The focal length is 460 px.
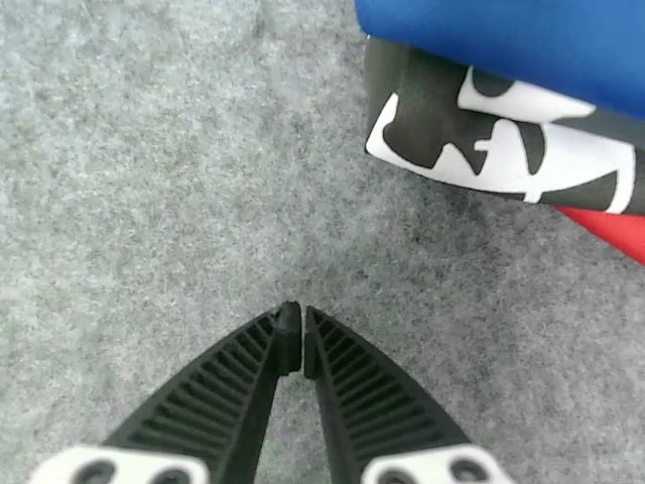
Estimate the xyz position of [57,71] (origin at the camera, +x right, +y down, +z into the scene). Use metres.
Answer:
(-0.081, -0.052, 0.142)

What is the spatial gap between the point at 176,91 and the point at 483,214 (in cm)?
10.0

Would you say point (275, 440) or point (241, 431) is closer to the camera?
point (241, 431)

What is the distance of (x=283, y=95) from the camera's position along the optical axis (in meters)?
0.139

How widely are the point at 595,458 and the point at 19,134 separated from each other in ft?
0.639

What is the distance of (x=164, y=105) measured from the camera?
140 mm

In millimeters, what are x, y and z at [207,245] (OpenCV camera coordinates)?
(-34, 2, 137)

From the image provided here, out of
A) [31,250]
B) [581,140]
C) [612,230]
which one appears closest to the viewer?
[581,140]

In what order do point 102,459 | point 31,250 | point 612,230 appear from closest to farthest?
point 102,459 → point 612,230 → point 31,250

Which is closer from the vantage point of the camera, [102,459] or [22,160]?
[102,459]

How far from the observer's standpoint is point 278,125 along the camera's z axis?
139 mm

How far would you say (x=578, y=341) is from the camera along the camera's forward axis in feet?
0.431

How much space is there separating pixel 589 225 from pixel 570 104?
0.045 meters

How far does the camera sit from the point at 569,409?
0.130m

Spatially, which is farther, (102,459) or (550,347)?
(550,347)

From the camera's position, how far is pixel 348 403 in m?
0.093

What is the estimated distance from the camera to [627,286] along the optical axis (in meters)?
0.132

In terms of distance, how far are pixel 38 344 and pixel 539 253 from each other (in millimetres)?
150

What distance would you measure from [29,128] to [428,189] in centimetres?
12.3

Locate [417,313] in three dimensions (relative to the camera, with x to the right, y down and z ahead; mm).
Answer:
(29, 22, 133)

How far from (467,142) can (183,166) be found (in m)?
0.083

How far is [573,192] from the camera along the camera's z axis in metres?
0.102

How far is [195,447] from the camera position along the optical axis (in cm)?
8.1
